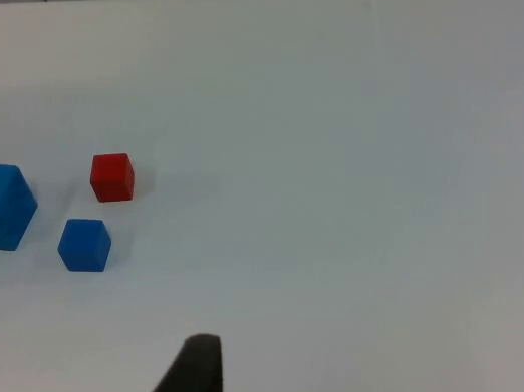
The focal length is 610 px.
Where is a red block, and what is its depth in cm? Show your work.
Location: (111, 172)
Opposite edges: (112, 154), (112, 201)
Size in the image = 201 - 154 = 47 px
Actual size ~ 3.9 cm
Depth = focal length * actual size / size in the image = 610 * 3.9 / 47 = 50.6 cm
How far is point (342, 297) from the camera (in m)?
0.448
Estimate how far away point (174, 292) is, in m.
0.461
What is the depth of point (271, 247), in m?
0.482
